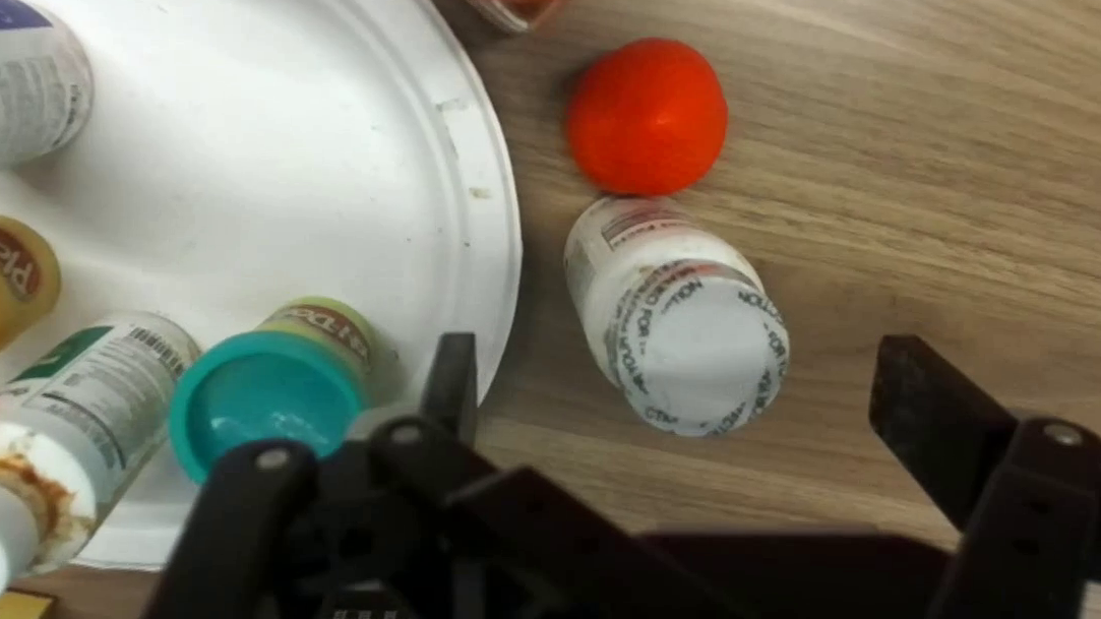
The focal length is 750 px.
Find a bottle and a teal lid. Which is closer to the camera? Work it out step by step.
Bottle: pixel (25, 473), depth ≈ 16.9 cm
Teal lid: pixel (269, 388), depth ≈ 19.6 cm
Comparison: 16.9 < 19.6
Closer: bottle
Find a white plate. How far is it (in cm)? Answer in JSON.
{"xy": [283, 170], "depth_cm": 23.0}
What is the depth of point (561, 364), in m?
0.257
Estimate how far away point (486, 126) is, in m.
0.210
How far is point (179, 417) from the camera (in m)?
0.193
